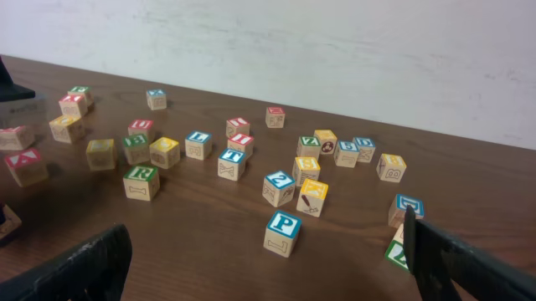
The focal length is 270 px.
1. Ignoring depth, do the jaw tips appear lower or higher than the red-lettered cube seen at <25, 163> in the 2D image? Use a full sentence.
In the 2D image, the jaw tips appear lower than the red-lettered cube seen at <25, 163>.
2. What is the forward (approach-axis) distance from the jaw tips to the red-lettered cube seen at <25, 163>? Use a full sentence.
The forward offset of the red-lettered cube seen at <25, 163> from the gripper's fingertips along the gripper's pointing direction is 8 inches.
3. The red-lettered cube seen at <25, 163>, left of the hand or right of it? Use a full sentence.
With the gripper as reference, the red-lettered cube seen at <25, 163> sits to the left.
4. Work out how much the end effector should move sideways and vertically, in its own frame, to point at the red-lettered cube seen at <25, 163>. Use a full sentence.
To center the red-lettered cube seen at <25, 163> on the tool axis, the gripper moves 11 inches to the left and 3 inches down.
